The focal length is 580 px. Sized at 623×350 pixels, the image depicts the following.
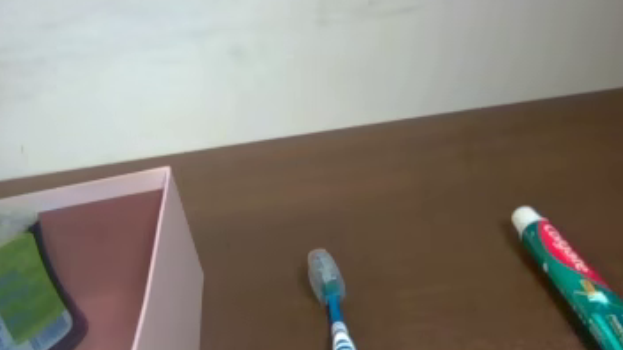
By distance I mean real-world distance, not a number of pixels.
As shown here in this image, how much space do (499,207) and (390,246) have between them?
9.3 cm

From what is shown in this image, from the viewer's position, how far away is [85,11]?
566 millimetres

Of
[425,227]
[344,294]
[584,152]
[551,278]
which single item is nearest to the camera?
[551,278]

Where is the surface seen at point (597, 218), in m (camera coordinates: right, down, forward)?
(0.201, 0.031, 0.414)

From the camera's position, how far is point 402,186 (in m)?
0.497

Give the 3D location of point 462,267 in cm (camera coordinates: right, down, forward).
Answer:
(10.0, 6.2, 38.7)

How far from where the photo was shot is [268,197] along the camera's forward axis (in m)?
0.513

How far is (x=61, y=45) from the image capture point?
580 mm

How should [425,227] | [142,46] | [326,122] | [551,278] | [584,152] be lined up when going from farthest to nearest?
1. [326,122]
2. [142,46]
3. [584,152]
4. [425,227]
5. [551,278]

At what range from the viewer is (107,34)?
576mm

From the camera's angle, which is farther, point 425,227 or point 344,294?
point 425,227

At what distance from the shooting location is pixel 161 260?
0.295m

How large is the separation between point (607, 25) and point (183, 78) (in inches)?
16.69

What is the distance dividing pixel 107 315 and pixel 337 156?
10.58 inches

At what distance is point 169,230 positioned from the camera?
33.1 cm

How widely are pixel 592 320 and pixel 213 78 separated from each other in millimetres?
423

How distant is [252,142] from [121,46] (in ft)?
0.552

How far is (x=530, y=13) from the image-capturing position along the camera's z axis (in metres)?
0.571

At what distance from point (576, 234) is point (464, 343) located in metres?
0.133

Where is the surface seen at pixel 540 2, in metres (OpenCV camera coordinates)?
(0.217, -0.164, 0.567)

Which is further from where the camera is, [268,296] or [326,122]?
[326,122]

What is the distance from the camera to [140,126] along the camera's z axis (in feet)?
2.043

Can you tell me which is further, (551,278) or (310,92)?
(310,92)
